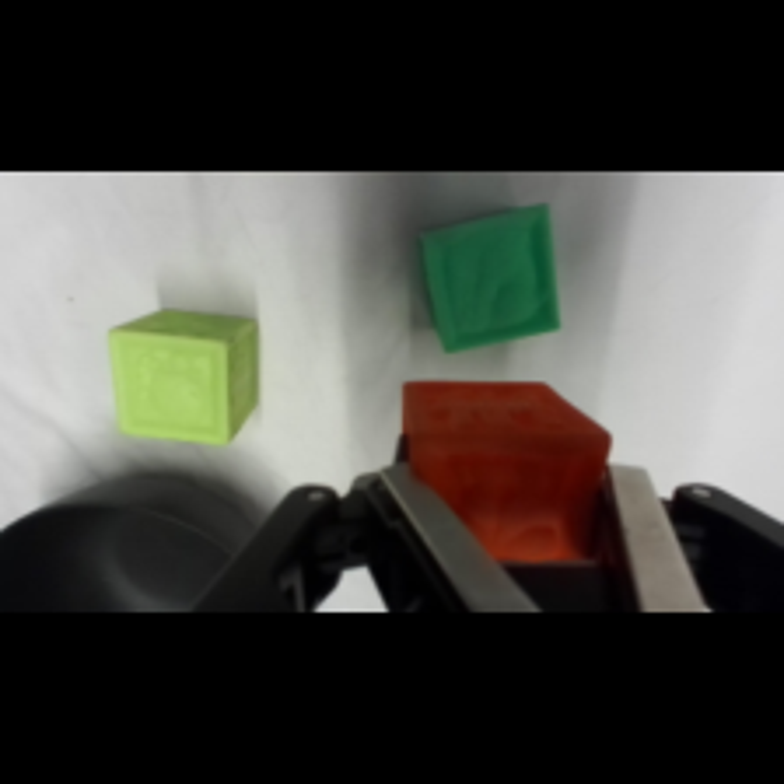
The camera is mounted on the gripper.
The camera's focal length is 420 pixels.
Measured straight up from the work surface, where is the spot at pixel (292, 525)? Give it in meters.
It's 0.162 meters up.

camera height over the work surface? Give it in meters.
It's 0.244 meters up.

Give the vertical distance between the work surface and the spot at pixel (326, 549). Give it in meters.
Its height is 0.157 meters.

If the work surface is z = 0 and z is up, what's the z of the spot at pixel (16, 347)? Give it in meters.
Its height is 0.000 meters.

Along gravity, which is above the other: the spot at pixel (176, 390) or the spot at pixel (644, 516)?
The spot at pixel (644, 516) is higher.

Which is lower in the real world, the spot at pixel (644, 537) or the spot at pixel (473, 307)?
The spot at pixel (473, 307) is lower.

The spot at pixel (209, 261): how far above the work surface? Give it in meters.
Its height is 0.000 meters.

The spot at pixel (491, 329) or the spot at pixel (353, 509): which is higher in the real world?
It's the spot at pixel (353, 509).

